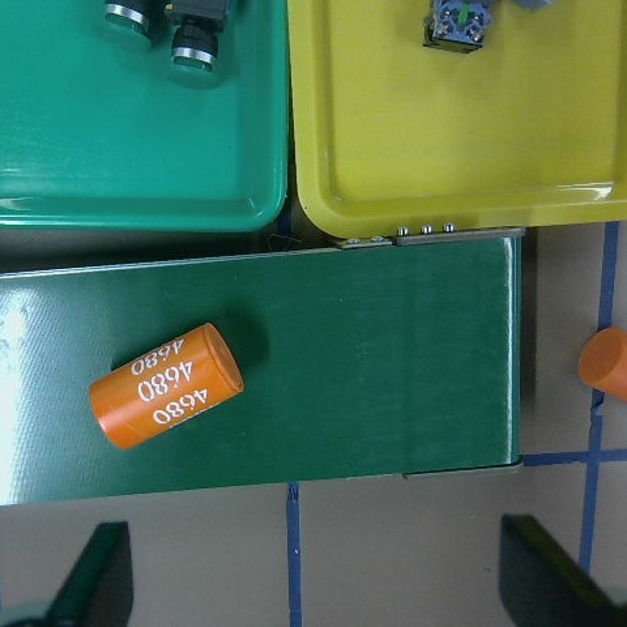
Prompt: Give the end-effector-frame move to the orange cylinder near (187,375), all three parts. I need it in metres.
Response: left by 0.059, then up by 0.005, then forward by 0.192

